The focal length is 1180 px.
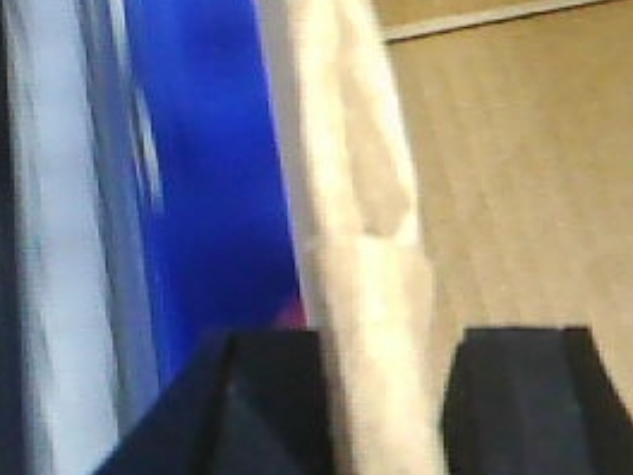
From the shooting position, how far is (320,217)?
0.10 meters

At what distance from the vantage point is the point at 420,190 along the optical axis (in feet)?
1.08

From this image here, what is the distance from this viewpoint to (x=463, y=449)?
9.2 centimetres

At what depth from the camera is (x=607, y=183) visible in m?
0.31

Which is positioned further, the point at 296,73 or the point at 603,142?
the point at 603,142

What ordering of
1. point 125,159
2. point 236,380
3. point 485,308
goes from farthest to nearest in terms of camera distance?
point 125,159
point 485,308
point 236,380

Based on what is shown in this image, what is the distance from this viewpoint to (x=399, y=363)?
92 millimetres

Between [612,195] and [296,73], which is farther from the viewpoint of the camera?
[612,195]

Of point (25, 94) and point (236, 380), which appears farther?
point (25, 94)

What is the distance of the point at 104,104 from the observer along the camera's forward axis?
43.3 cm

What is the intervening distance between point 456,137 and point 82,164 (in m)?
0.16

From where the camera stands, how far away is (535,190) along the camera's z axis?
12.44 inches

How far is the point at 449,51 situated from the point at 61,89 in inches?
6.71

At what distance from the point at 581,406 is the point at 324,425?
2.0cm

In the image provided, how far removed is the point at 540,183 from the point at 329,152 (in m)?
0.22

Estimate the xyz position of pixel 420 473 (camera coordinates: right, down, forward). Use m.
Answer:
(0.008, 0.017, 0.088)

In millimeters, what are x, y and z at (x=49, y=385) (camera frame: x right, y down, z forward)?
(-87, 47, 408)

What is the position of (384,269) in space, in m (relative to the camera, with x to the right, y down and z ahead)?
(0.006, 0.003, 0.097)

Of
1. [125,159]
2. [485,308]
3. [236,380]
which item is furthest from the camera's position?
[125,159]

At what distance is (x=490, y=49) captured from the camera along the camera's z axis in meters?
0.33

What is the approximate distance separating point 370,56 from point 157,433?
35 millimetres

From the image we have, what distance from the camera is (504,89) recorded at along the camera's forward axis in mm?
328

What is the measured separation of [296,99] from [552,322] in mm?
210
